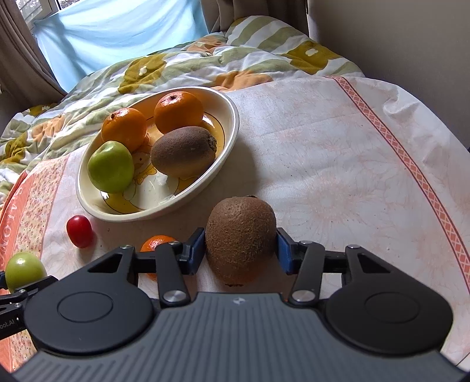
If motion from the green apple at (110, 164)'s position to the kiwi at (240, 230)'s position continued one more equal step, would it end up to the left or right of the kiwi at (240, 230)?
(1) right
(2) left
1
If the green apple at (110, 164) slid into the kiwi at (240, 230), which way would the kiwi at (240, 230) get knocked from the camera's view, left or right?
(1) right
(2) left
1
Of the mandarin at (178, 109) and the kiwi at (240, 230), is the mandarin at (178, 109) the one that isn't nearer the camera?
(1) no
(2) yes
2
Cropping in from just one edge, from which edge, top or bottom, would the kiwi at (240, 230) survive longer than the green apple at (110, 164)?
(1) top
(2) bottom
1
